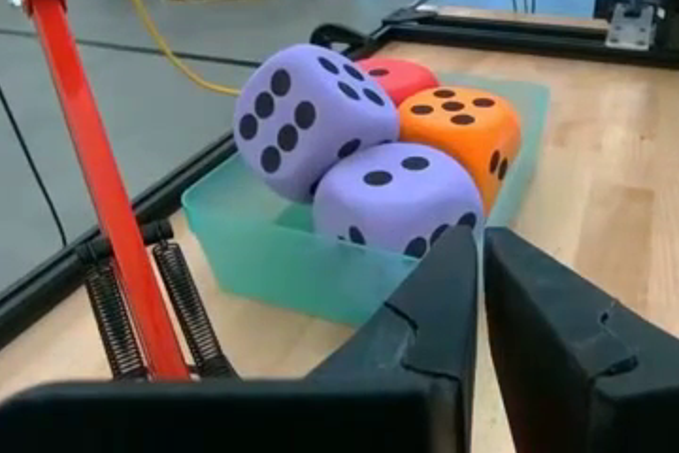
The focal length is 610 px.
If the robot picked up the orange die at <455, 117>, would it need to carry it left or right to reach the purple die at <315, 112>? left
Is the purple die at <315, 112> too wide for gripper fingers that max out at 20 cm? (yes/no) no
